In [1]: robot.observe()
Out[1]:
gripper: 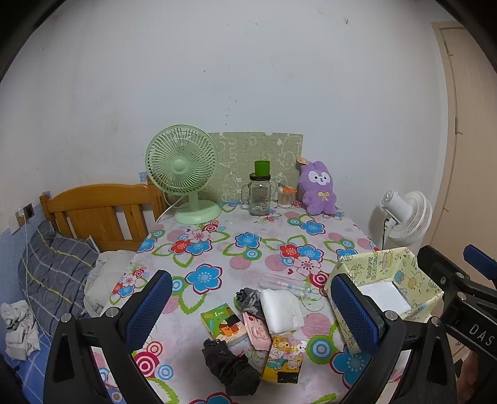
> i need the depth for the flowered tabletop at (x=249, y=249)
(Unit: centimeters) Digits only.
50.2
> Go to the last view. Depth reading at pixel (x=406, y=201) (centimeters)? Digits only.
69.9
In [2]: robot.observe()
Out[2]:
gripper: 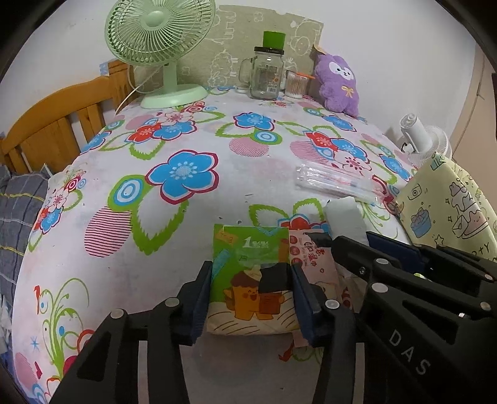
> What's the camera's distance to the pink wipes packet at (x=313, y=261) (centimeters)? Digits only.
13.5
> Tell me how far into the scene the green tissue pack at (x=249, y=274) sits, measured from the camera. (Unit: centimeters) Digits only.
10.5
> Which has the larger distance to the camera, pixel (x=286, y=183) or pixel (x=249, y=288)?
pixel (x=286, y=183)
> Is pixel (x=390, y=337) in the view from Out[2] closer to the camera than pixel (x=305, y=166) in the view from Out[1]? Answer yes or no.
Yes.
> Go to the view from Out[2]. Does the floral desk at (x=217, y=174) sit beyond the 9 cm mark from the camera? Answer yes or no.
Yes.
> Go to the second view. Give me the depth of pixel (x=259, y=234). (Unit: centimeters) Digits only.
12.4
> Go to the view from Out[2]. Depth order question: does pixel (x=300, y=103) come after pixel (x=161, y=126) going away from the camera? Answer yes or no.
Yes.
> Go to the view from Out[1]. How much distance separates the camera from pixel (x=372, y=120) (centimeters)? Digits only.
66.1
